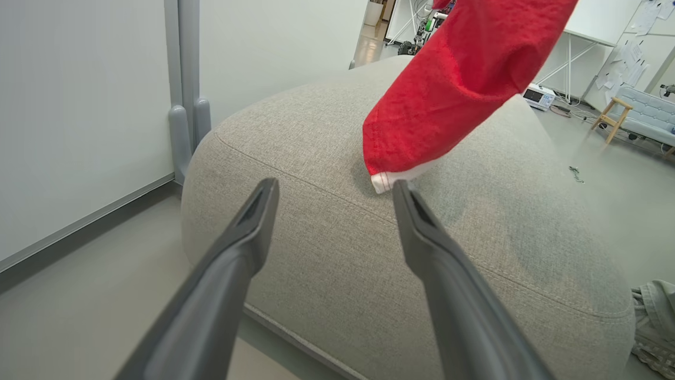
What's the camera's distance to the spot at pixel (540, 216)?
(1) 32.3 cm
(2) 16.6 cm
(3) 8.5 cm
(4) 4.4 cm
(1) 32.3 cm

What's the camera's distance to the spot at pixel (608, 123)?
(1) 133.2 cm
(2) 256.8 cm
(2) 256.8 cm

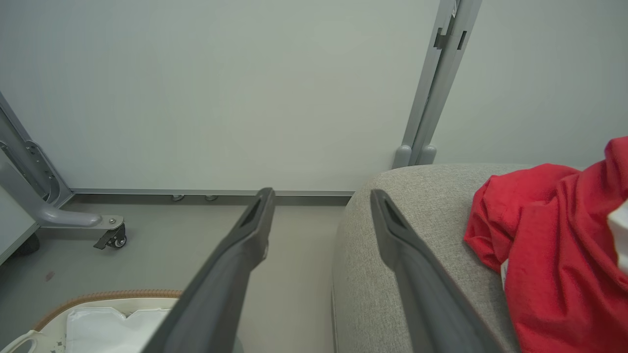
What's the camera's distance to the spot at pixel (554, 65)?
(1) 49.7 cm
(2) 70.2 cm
(1) 49.7 cm

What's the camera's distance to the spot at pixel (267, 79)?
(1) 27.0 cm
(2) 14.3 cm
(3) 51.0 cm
(3) 51.0 cm

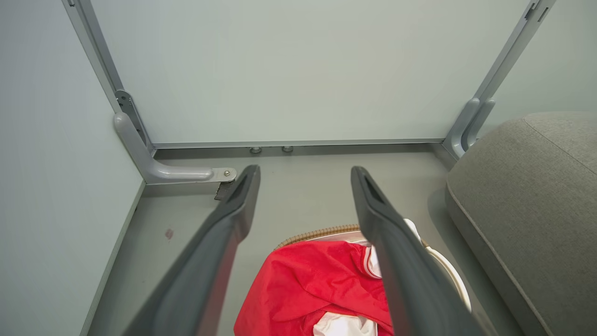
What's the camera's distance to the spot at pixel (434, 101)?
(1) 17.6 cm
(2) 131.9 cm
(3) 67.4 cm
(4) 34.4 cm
(3) 67.4 cm

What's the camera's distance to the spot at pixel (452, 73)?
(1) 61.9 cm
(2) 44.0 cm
(1) 61.9 cm

